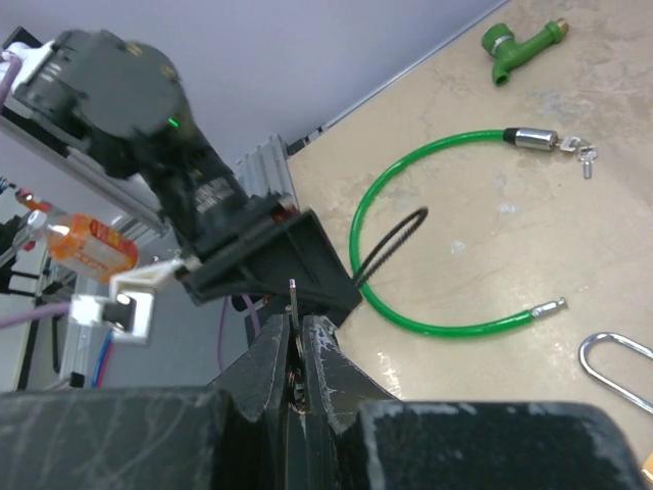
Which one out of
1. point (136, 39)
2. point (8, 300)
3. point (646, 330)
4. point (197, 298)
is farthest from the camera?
point (8, 300)

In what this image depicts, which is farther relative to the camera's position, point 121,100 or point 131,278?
point 131,278

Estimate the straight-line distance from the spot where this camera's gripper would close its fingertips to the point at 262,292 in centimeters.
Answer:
16.3

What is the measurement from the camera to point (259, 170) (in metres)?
0.809

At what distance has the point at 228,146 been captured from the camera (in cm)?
83.1

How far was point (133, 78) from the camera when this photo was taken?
0.249 metres

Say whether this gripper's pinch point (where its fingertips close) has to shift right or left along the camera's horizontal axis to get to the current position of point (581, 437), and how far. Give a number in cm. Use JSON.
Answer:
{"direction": "right", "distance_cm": 2.8}

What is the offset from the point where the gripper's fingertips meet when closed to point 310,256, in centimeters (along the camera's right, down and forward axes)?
(-0.2, -2.0, 17.3)

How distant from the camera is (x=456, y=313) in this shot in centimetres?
48.3

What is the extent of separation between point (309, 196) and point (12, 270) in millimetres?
2262

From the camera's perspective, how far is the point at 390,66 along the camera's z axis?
782 mm

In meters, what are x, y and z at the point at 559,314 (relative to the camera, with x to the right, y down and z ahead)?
(0.221, 0.066, 0.429)

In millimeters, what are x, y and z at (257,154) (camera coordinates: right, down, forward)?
(-132, -172, 840)

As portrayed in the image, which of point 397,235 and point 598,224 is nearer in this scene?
point 598,224

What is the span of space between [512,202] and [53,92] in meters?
0.458

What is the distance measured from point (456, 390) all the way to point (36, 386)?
2793mm

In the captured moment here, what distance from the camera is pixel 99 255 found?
0.808m

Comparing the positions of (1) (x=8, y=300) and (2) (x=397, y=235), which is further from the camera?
(1) (x=8, y=300)

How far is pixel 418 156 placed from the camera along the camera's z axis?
0.618 meters

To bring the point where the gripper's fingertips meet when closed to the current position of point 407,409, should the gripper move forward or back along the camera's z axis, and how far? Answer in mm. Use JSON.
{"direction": "back", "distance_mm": 114}

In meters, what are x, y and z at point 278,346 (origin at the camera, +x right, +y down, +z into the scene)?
(-0.012, 0.025, 0.108)

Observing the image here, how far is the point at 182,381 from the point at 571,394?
19.92 inches

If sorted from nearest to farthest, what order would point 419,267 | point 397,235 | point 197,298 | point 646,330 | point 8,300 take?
1. point 197,298
2. point 646,330
3. point 419,267
4. point 397,235
5. point 8,300

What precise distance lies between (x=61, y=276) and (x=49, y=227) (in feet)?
1.563

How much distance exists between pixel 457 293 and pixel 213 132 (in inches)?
20.96

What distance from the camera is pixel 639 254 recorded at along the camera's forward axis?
41.8 centimetres

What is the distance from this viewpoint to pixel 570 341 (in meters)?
0.412
